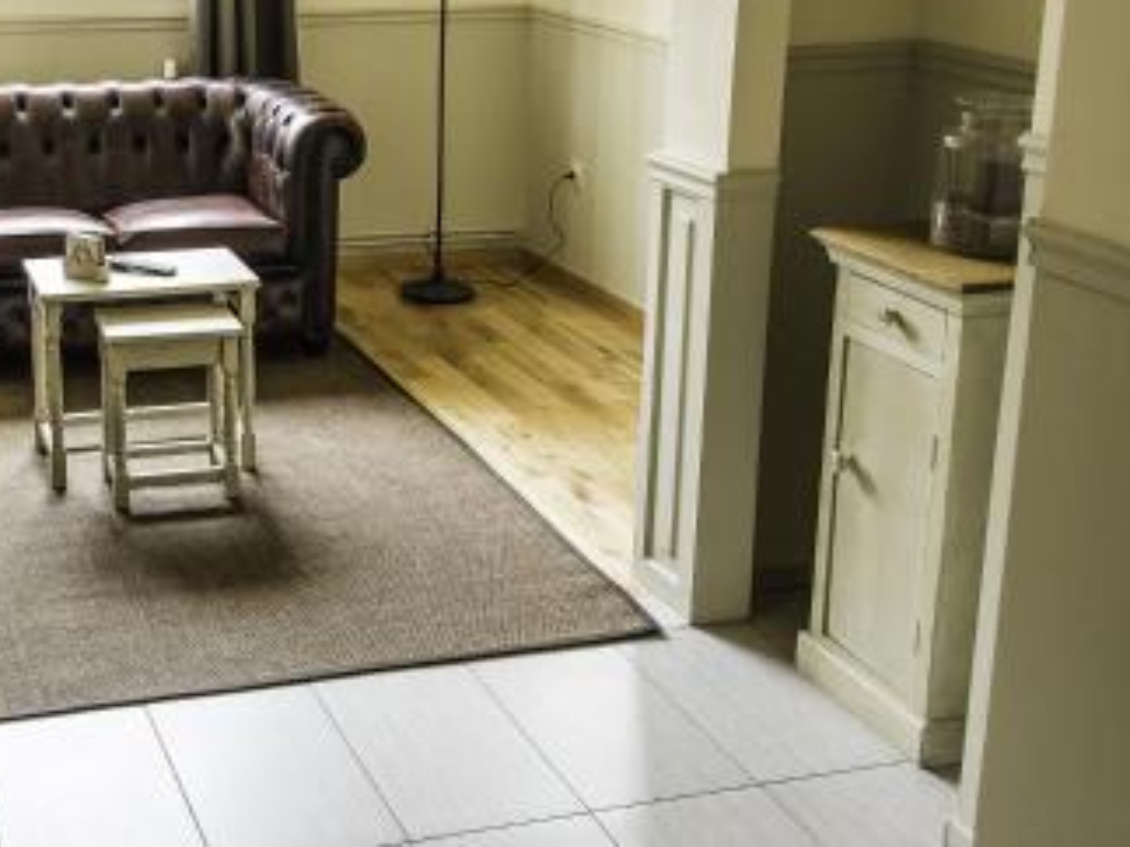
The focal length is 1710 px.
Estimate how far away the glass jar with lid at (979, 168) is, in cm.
288.7
